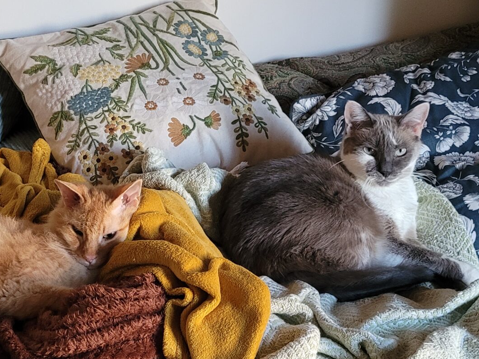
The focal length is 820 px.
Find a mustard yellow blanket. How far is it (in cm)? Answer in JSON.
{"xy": [152, 245], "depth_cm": 92.4}
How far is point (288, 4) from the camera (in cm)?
153.6
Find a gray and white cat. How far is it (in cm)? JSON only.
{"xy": [340, 213], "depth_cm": 110.3}
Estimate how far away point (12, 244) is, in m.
0.99
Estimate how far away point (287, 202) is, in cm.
108.5
